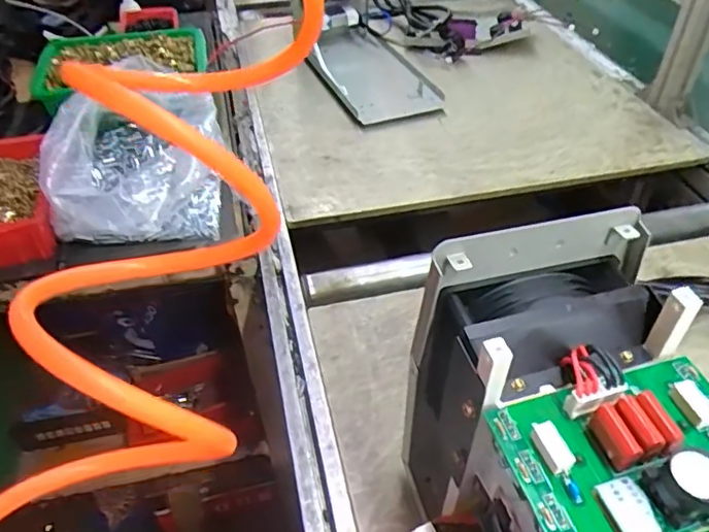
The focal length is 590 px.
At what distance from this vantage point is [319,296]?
702mm

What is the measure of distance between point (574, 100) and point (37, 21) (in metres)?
0.941

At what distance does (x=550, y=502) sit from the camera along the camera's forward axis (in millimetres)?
273

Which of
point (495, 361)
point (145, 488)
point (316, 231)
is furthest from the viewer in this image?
point (145, 488)

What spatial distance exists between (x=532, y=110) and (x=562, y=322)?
0.689 m

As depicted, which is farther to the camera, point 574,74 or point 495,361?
point 574,74

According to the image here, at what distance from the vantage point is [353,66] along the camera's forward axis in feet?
3.648

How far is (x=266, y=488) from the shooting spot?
41.21 inches

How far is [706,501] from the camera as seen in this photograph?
0.246m

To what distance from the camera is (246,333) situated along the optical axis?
30.87 inches

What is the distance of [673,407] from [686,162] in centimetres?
66.3

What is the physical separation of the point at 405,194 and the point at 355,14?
488mm

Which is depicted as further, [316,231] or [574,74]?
[574,74]

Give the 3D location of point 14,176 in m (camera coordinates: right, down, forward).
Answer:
(-0.425, -0.112, 0.733)

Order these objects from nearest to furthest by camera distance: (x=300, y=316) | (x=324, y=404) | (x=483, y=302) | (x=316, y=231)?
(x=483, y=302), (x=324, y=404), (x=300, y=316), (x=316, y=231)

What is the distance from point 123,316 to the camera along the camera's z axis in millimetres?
980

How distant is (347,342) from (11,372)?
0.697 m

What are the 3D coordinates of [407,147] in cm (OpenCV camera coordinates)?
(7.9, -17.6, 87.3)

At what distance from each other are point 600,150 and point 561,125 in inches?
3.21

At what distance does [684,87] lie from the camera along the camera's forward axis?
0.897 metres

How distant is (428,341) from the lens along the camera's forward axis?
0.382m

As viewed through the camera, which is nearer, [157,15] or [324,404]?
[324,404]

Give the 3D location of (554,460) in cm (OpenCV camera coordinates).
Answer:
(9.6, 9.3, 28.1)
